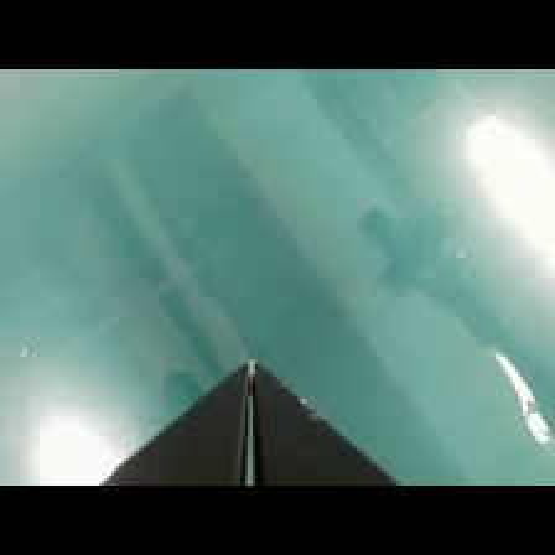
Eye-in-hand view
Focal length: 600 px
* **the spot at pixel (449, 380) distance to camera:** 48.1 cm.
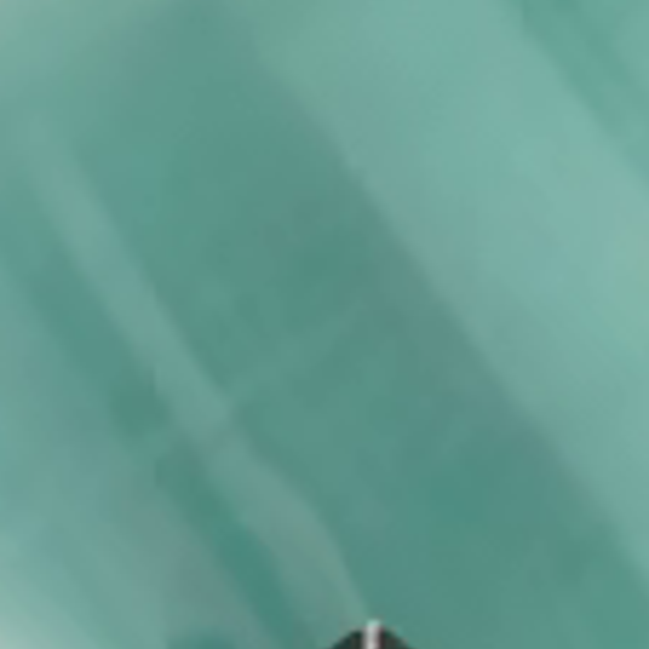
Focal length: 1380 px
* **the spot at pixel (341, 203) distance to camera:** 52.1 cm.
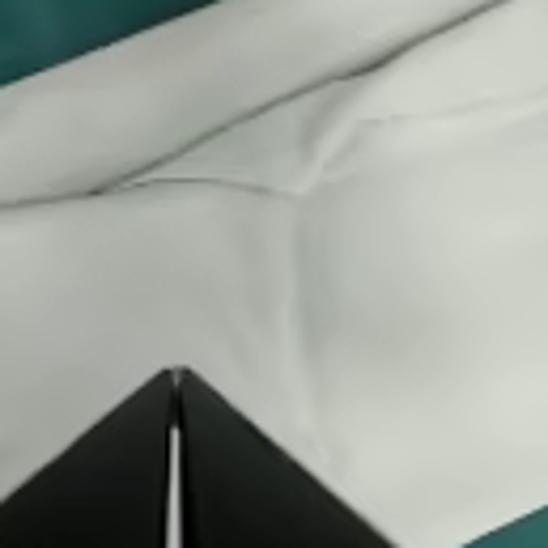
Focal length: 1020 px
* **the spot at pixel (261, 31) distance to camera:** 29.1 cm.
